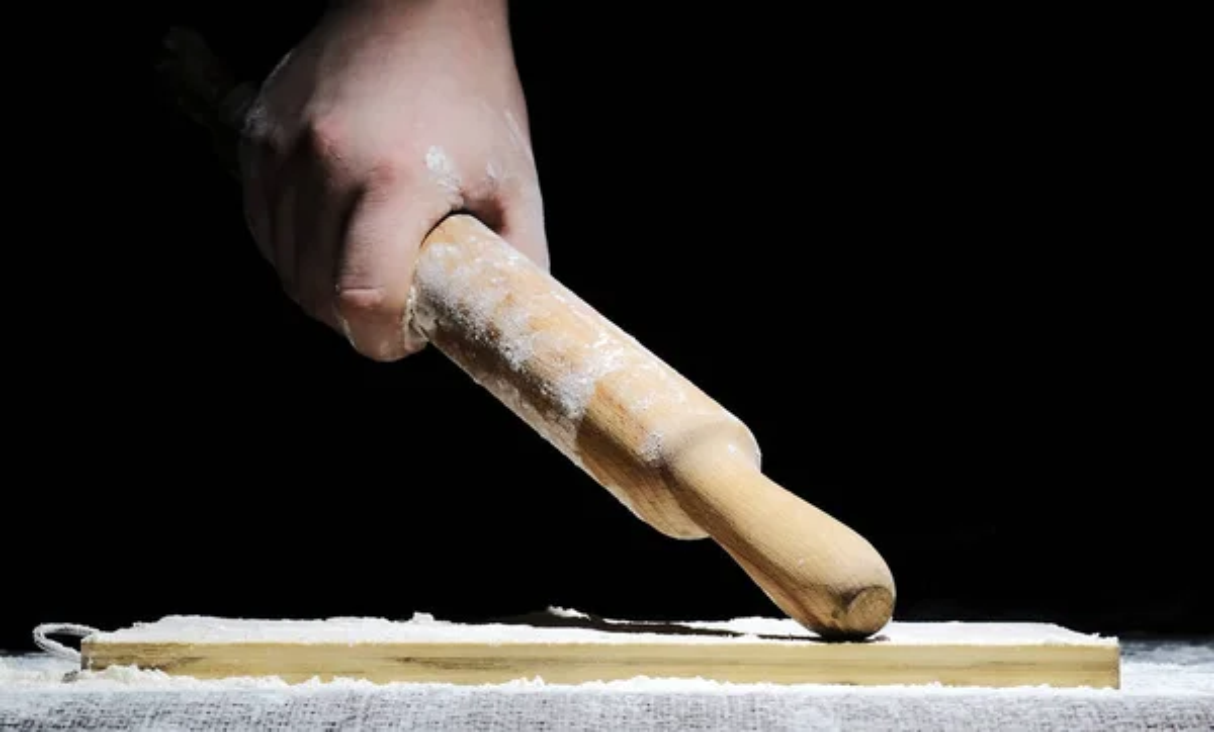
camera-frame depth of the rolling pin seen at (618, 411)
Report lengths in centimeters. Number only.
90.9
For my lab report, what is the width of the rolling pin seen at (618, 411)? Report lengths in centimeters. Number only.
4.7
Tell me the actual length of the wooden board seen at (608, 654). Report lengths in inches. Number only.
13.7
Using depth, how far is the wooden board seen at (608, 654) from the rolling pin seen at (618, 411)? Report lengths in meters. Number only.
0.101
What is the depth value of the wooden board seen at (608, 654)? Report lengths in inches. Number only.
33.4
